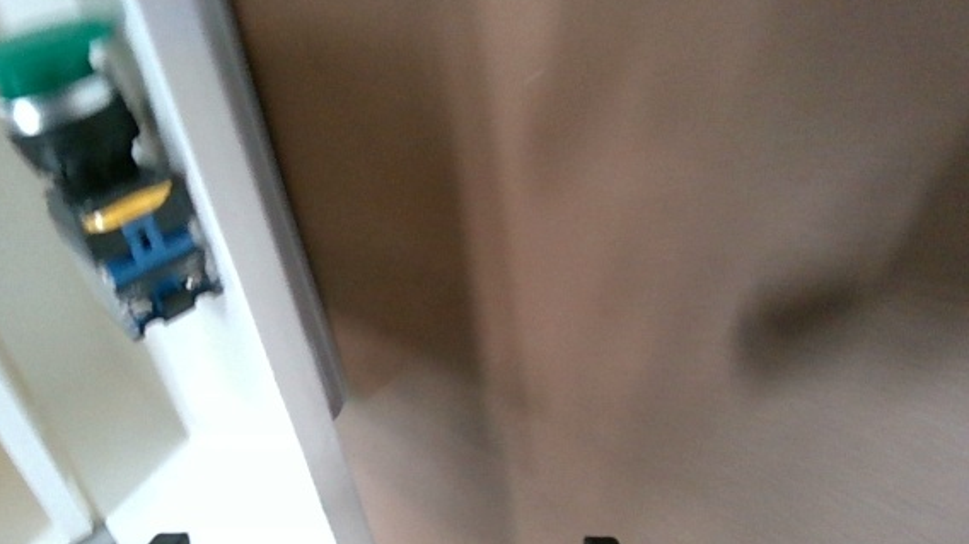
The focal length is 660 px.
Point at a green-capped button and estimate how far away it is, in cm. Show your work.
Pixel: (38, 60)
Edges: (26, 33), (41, 92)
Span in the image = sqrt((41 - 26)^2 + (92 - 33)^2) = 61 px
True span: about 1.7 cm
Distance from the camera = focal length * true span / span in the image = 660 * 1.7 / 61 = 18.4 cm
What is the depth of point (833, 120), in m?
0.121
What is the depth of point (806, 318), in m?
0.142
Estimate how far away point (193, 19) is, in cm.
18.8
